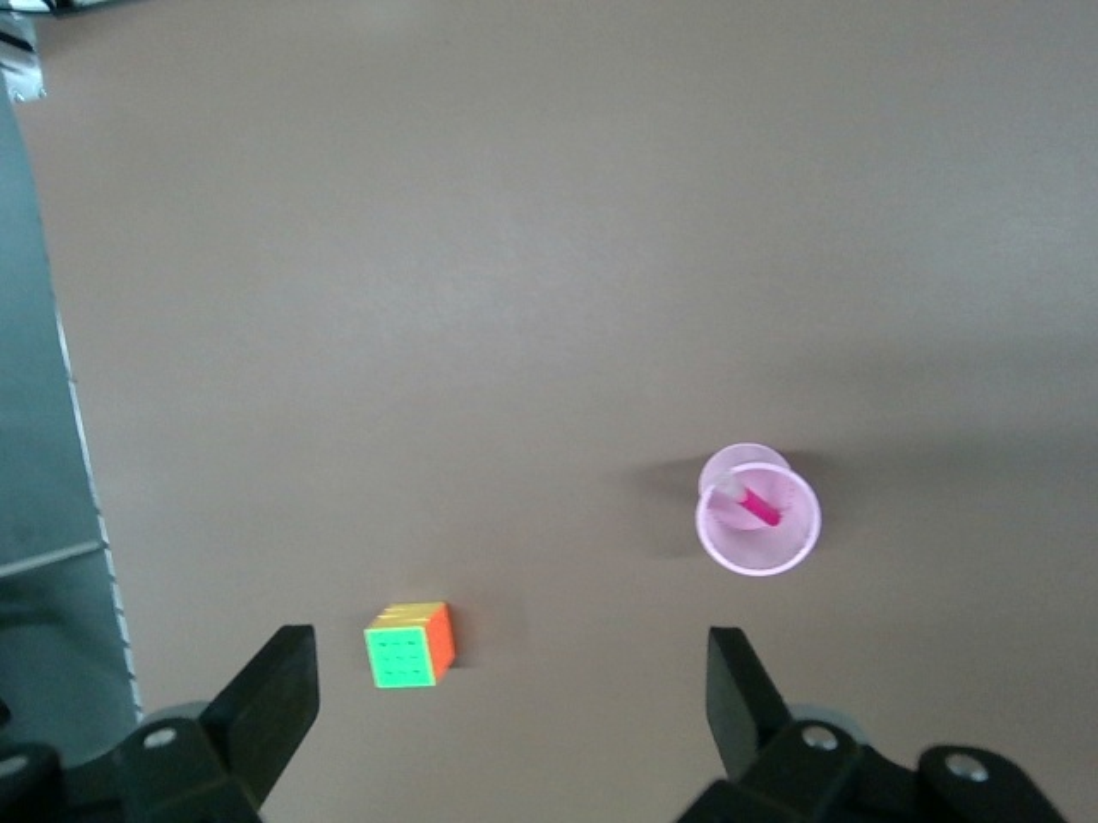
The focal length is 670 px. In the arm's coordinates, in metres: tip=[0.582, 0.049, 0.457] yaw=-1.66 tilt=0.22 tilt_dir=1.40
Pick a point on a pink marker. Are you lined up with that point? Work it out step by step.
Pink marker: pixel (729, 487)
Going straight down, the gripper lands at: (650, 450)
Error right in the image ~ 0.067 m
Error up in the image ~ -0.016 m
Image right, in the arm's axes = (cos(yaw), sin(yaw)) = (cos(-1.66), sin(-1.66)) = (-0.089, -0.996)
Image up, in the arm's axes = (-sin(yaw), cos(yaw)) = (0.996, -0.089)
Move = error right * image right + error up * image up = 0.067 * (-0.089, -0.996) + (-0.016) * (0.996, -0.089) = (-0.022, -0.065) m
Goal = tip + move = (0.582, 0.049) + (-0.022, -0.065) = (0.560, -0.016) m
Distance to move = sqrt((-0.022)**2 + (-0.065)**2) = 0.069 m
Lined up (within 0.02 m)? 0.069 >= 0.02, so no
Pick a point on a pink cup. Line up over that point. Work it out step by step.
Pink cup: pixel (748, 547)
Going straight down, the gripper lands at: (650, 450)
Error right in the image ~ 0.085 m
Error up in the image ~ -0.079 m
Image right, in the arm's axes = (cos(yaw), sin(yaw)) = (cos(-1.66), sin(-1.66)) = (-0.089, -0.996)
Image up, in the arm's axes = (-sin(yaw), cos(yaw)) = (0.996, -0.089)
Move = error right * image right + error up * image up = 0.085 * (-0.089, -0.996) + (-0.079) * (0.996, -0.089) = (-0.086, -0.078) m
Goal = tip + move = (0.582, 0.049) + (-0.086, -0.078) = (0.496, -0.029) m
Distance to move = sqrt((-0.086)**2 + (-0.078)**2) = 0.116 m
Already lined up (within 0.02 m)? 0.116 >= 0.02, so no
